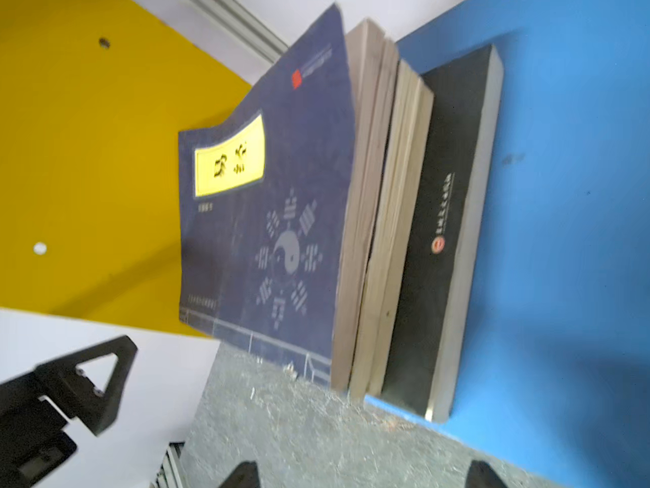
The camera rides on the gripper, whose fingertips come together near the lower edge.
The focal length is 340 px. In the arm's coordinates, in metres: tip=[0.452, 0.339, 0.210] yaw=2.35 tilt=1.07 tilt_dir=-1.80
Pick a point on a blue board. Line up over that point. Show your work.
Blue board: at (579, 204)
Spot straight below the gripper: (453, 466)
Offset right in the image ≈ 0.060 m
Offset up in the image ≈ 0.080 m
Image right, in the arm's axes = (cos(yaw), sin(yaw)) = (cos(2.35), sin(2.35)) = (-0.703, 0.711)
Image up, in the arm's axes = (-sin(yaw), cos(yaw)) = (-0.711, -0.703)
Move = offset right × image right + offset up × image up = 0.060 × (-0.703, 0.711) + 0.080 × (-0.711, -0.703) = (-0.099, -0.014) m
Goal = tip + move = (0.452, 0.339) + (-0.099, -0.014) = (0.353, 0.325) m
Distance to move = √((-0.099)² + (-0.014)²) = 0.100 m
Lined up before the move (within 0.02 m)? 0.100 ≥ 0.02, so no
